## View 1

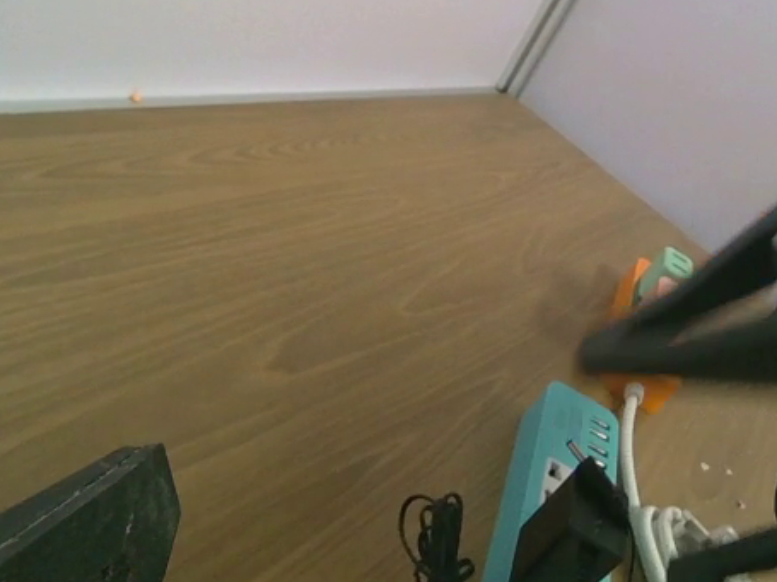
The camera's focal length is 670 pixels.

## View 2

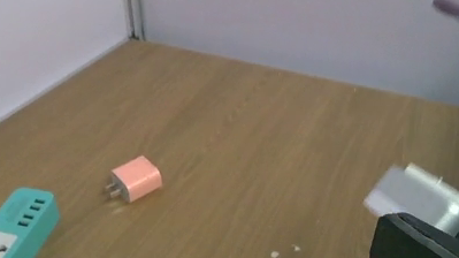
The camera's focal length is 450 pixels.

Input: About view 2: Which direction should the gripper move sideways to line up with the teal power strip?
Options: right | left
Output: left
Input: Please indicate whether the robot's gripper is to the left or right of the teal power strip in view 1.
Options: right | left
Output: left
